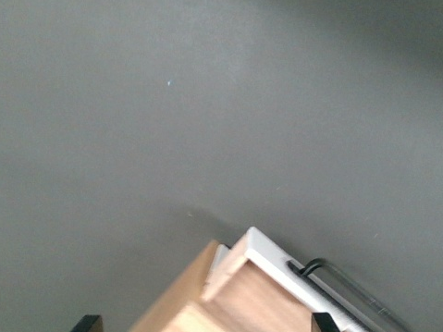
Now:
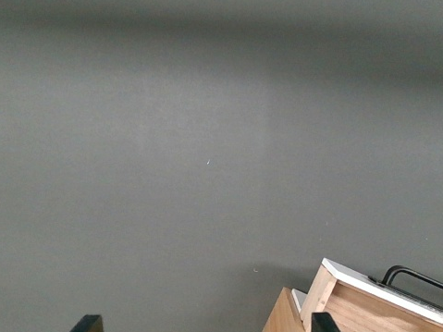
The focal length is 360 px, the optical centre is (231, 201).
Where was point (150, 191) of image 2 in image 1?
[97, 97]
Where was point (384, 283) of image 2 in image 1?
[301, 273]
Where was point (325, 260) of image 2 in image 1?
[251, 230]
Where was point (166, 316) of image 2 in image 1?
[87, 233]
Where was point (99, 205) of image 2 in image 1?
[39, 95]
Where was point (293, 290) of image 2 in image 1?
[221, 246]
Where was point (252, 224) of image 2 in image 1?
[199, 165]
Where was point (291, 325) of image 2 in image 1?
[191, 285]
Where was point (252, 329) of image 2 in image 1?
[170, 270]
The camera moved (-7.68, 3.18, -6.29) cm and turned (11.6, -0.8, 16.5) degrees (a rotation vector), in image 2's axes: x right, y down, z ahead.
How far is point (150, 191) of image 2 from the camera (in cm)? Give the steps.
Same point in image 1: (97, 97)
Lens distortion: small
Without the rotation = (97, 97) rotated by (-11.6, 0.8, -16.5) degrees = (93, 212)
Disparity in x = 93 - 150 = -57 px
Pixels from centre = 93 - 231 = -138 px
Depth = (focal length * move right - pixels from centre * move ahead) / disparity = (360 * (-7.68) - (-138) * (-6.29)) / (-57) = (-2764.8 - 868.02) / (-57) = -3632.82 / (-57) = 63.7 cm
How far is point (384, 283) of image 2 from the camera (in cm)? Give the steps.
Same point in image 1: (301, 273)
Lens distortion: small
Without the rotation = (301, 273) rotated by (-11.6, 0.8, -16.5) degrees = (340, 327)
Disparity in x = 340 - 384 = -44 px
Pixels from centre = 340 - 231 = 109 px
Depth = (focal length * move right - pixels from centre * move ahead) / disparity = (360 * (-7.68) - 109 * (-6.29)) / (-44) = (-2764.8 - (-685.61)) / (-44) = -2079.19 / (-44) = 47.3 cm
